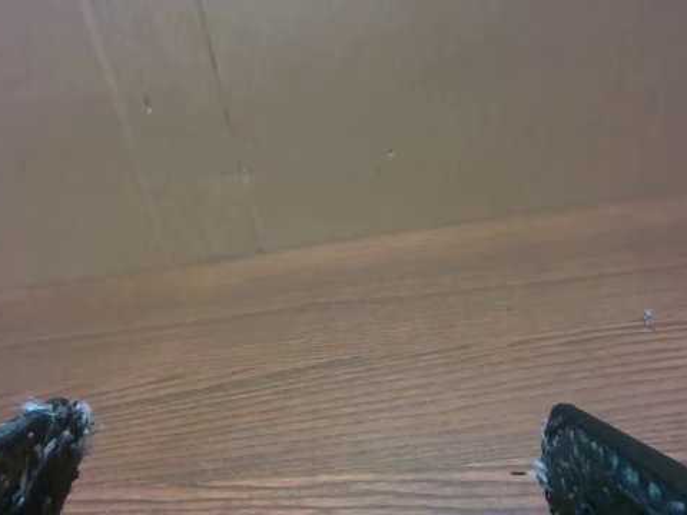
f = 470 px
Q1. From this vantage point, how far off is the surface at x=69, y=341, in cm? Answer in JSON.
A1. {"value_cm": 52.2}

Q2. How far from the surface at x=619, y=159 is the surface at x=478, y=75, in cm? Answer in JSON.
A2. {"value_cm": 20.6}

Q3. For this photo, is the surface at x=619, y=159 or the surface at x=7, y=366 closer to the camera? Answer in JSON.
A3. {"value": "surface at x=7, y=366"}

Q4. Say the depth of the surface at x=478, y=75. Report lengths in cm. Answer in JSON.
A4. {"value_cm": 54.9}

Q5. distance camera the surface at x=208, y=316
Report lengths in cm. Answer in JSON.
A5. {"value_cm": 51.6}

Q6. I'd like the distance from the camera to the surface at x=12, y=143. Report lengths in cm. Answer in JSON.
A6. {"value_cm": 60.2}

